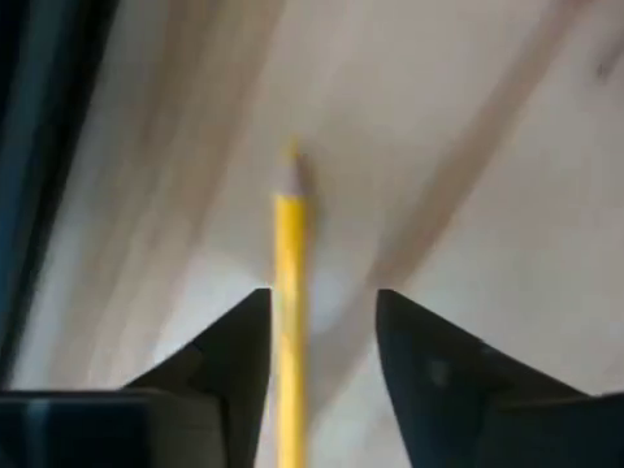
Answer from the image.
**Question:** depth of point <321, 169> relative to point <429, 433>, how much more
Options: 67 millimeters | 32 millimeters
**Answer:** 32 millimeters

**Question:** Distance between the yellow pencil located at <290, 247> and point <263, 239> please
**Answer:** 8 millimeters

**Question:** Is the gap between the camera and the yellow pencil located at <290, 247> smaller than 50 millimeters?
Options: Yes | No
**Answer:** No

